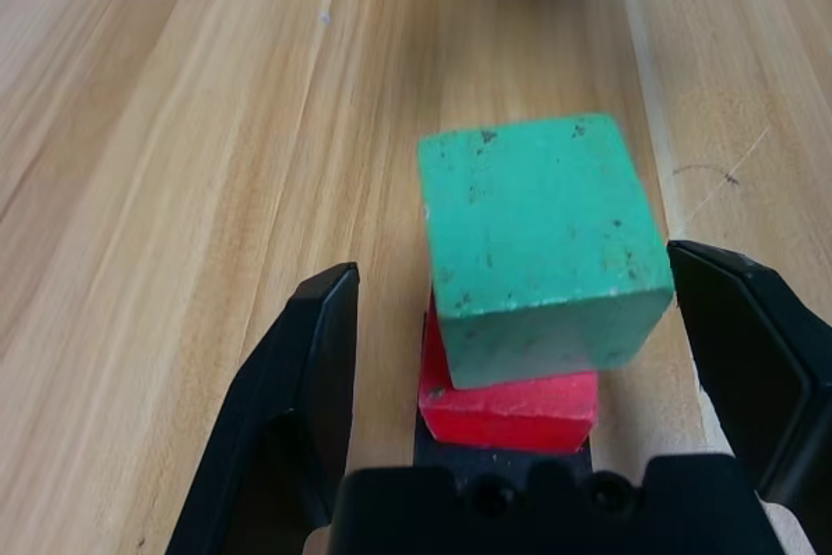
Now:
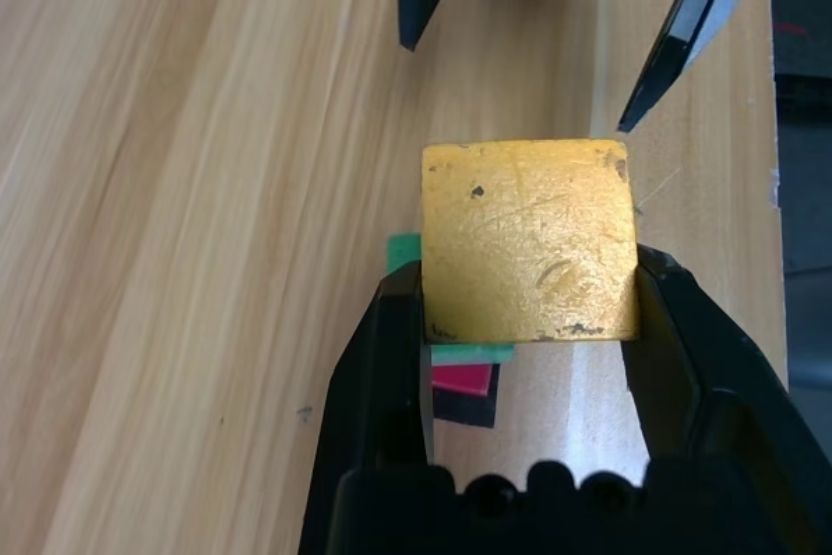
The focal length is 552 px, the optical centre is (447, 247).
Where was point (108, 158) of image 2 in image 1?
[9, 184]
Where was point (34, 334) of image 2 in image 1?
out of view
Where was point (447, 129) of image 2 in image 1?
[462, 112]
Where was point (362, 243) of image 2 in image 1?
[360, 254]
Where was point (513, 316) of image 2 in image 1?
moved
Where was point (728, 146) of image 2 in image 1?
[821, 98]
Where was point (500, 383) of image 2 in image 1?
[593, 431]
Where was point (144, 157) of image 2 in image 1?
[60, 178]
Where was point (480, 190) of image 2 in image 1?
moved
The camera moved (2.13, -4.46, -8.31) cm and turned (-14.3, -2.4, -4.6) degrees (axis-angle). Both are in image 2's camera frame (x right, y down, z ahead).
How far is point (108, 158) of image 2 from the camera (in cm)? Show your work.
Match in image 1: (9, 184)
Lens distortion: small
Corrected for the turn = (9, 184) rotated by (14.3, 2.4, 4.6) degrees = (29, 5)
Disparity in y = 5 - 158 = -153 px
Pixels from centre = 5 - 247 = -242 px
Depth = (focal length * move down - pixels from centre * move ahead) / disparity = (552 * (-4.46) - (-242) * (-8.31)) / (-153) = (-2461.92 - 2011.02) / (-153) = -4472.94 / (-153) = 29.2 cm
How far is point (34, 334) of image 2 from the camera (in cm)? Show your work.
Match in image 1: out of view, so can't triangulate
Depth: about 26.6 cm
